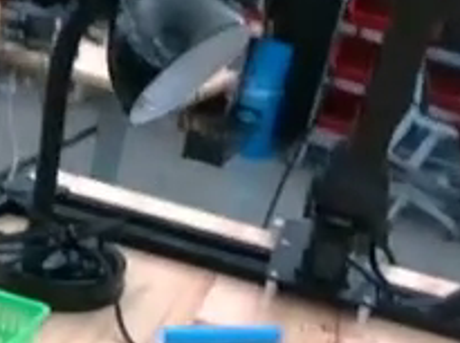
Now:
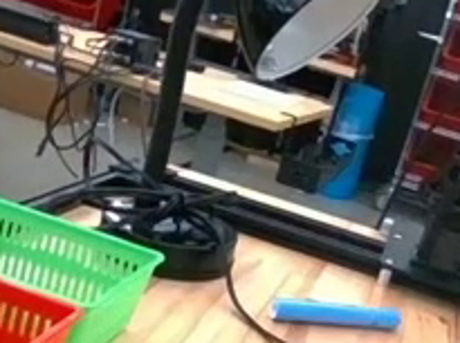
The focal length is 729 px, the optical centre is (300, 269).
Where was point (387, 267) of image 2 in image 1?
[272, 279]
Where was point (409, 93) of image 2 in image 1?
[317, 49]
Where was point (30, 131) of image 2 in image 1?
out of view
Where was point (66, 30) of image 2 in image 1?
out of view
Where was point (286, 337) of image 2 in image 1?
out of view
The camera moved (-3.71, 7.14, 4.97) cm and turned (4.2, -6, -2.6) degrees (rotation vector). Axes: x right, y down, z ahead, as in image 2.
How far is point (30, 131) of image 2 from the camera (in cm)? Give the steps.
In image 1: out of view, so can't triangulate
Estimated depth ≈ 403.2 cm
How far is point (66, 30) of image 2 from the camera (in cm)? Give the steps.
In image 1: out of view, so can't triangulate
Estimated depth ≈ 230.2 cm
